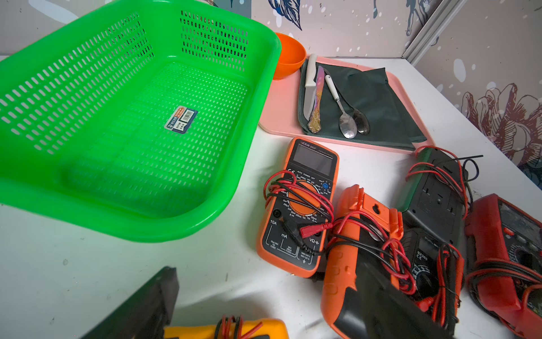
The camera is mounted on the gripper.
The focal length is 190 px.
| Euclidean the basket at (131, 225)–the sticker at (180, 119) | 0.213 metres |
| pixel (344, 234) camera range | 0.222 metres |
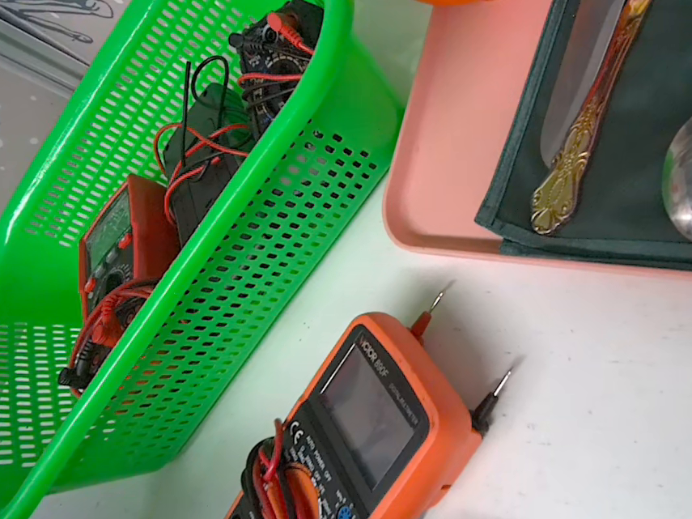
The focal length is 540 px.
| Euclidean pixel (515, 156)–the green basket at (214, 312) | 0.191 metres |
| the green basket at (214, 312) camera range | 0.342 metres |
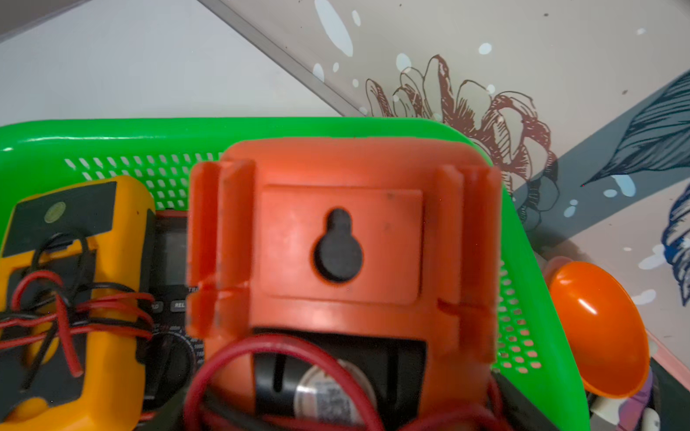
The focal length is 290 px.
| Euclidean the basket at (115, 130)–pixel (257, 27) | 0.287 metres |
| the orange multimeter at (296, 218) camera range | 0.063 metres |
